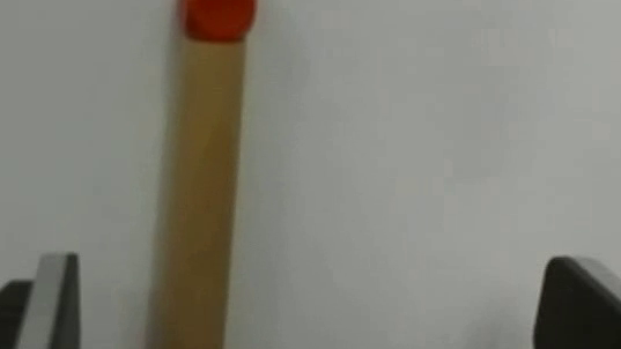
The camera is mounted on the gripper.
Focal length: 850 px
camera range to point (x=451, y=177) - 171 mm.
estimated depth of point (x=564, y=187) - 177 mm.
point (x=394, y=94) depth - 162 mm.
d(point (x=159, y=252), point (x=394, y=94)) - 54 mm.
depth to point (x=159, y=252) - 166 mm.
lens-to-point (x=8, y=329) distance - 126 mm.
